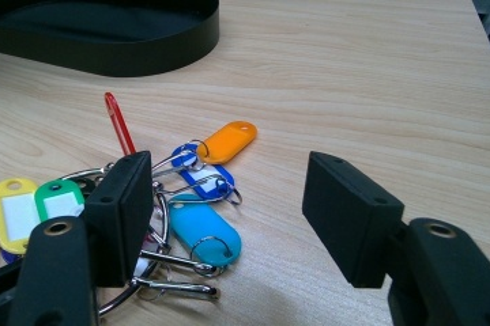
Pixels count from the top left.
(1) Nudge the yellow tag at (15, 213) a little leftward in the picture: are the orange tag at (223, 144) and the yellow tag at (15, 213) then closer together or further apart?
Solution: further apart
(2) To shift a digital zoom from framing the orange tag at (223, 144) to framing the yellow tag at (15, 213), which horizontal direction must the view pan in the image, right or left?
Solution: left
